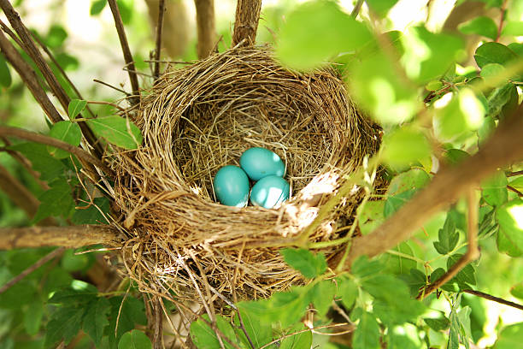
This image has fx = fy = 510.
In the real world, the longest dimension of the turquoise egg seen at (x=261, y=163) is about 3cm.
In this image, the depth of the turquoise egg seen at (x=261, y=163) is roughly 35cm.
To fit around the turquoise egg seen at (x=261, y=163), the fingers should spread 2cm.
